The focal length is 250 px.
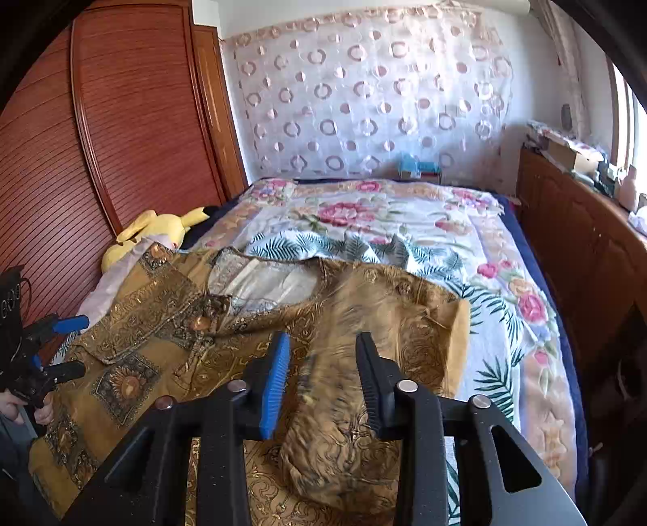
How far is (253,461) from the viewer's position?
15.7 cm

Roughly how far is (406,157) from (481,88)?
0.845 m

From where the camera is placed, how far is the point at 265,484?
13.9 cm

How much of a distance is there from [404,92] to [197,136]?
1415 mm

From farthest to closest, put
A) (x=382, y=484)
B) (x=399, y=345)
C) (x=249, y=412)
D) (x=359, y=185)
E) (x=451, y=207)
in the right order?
(x=359, y=185)
(x=451, y=207)
(x=399, y=345)
(x=382, y=484)
(x=249, y=412)

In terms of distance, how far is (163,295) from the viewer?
13.14 inches

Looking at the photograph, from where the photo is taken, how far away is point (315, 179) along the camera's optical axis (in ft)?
4.523

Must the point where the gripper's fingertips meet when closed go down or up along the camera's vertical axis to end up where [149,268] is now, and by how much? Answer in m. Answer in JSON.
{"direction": "up", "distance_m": 0.051}

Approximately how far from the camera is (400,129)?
5.180 feet

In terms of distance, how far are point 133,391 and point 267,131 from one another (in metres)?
2.183

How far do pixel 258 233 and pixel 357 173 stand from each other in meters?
1.268

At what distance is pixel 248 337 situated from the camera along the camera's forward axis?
0.826ft

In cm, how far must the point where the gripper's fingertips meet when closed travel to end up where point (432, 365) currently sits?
11.0

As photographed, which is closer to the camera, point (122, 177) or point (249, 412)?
point (249, 412)

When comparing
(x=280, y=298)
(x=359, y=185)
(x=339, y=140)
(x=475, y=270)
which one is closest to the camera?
(x=280, y=298)

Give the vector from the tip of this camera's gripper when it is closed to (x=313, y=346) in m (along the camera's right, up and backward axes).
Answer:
(-0.011, -0.028, -0.099)

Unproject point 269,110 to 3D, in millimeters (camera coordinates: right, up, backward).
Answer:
(-454, 1389, -1735)

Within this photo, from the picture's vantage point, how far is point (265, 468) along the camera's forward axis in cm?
15.1

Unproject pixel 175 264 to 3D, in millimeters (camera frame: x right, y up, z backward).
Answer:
(-266, 22, -396)

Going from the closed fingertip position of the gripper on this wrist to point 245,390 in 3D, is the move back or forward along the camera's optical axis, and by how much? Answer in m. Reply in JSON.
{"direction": "back", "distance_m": 0.057}

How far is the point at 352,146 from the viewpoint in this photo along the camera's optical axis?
1778mm

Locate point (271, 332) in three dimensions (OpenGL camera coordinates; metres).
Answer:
(-0.054, -0.058, -0.256)

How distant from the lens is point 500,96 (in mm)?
1089

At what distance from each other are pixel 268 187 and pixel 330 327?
4.208 feet

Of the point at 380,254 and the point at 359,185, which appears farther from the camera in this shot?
the point at 359,185

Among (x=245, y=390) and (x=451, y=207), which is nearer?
(x=245, y=390)

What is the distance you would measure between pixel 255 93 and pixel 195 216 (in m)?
1.557
